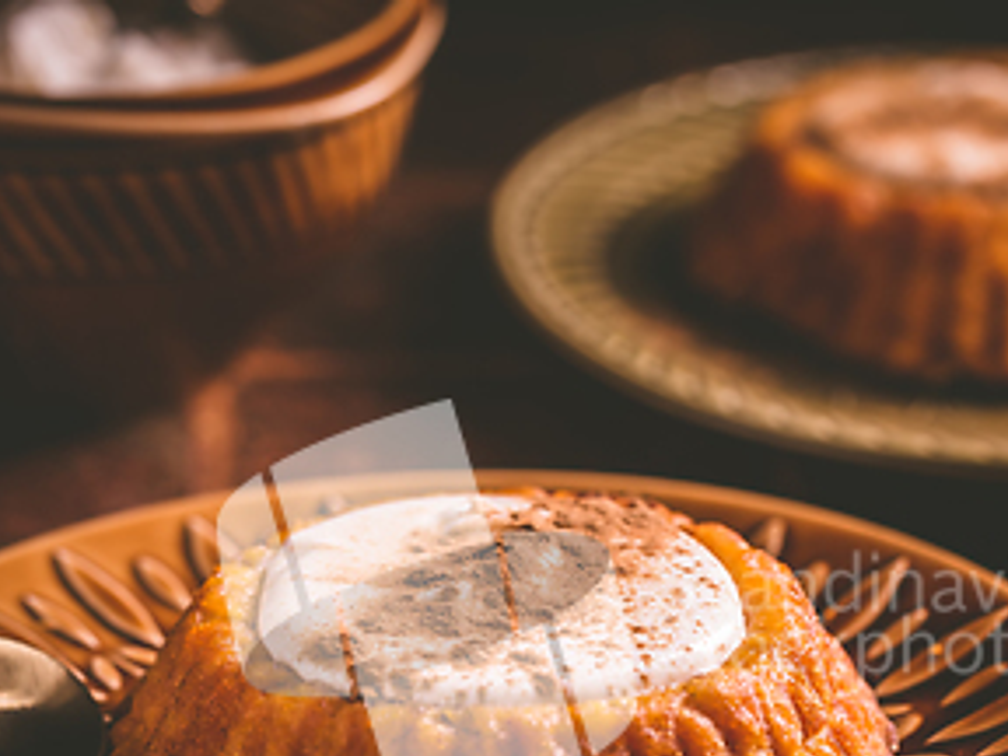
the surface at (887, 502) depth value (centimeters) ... 49
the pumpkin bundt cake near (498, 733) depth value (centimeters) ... 32
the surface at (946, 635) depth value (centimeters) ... 38
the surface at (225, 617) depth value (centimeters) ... 35
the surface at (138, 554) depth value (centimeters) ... 39
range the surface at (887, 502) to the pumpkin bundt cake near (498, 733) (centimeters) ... 18
